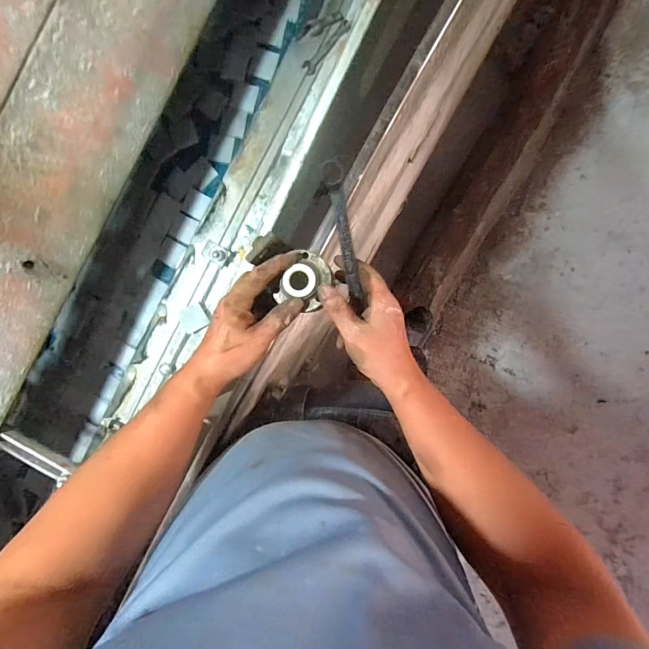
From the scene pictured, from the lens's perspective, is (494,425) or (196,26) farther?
(494,425)

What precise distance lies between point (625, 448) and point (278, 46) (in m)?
1.46

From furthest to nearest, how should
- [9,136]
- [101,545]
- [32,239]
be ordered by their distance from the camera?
[32,239] > [9,136] > [101,545]

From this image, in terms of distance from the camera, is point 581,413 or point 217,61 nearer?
point 217,61

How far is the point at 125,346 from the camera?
66.5cm

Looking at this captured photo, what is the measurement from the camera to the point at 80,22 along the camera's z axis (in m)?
0.41

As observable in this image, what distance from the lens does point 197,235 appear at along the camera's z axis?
2.138 ft

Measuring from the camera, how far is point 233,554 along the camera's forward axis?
0.24m

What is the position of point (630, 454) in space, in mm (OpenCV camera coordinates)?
(981, 417, 1153)

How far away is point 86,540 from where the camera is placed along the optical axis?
0.27 metres

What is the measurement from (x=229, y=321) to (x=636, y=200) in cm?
133.9

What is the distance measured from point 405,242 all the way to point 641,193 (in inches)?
28.72

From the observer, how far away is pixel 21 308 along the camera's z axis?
48.0 centimetres

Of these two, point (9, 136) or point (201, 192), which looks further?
point (201, 192)

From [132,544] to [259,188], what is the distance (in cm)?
55.2

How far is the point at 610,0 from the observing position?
92.0 centimetres

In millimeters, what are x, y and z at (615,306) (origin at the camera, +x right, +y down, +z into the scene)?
(910, -56, 1127)

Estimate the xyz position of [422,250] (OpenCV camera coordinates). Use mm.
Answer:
(302, -226, 1106)

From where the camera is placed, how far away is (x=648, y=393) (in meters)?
1.13

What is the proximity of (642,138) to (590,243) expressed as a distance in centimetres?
31.7

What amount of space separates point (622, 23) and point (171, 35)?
1.25 meters

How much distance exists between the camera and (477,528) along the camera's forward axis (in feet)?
1.00

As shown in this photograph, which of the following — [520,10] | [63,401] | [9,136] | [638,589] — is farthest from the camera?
[638,589]
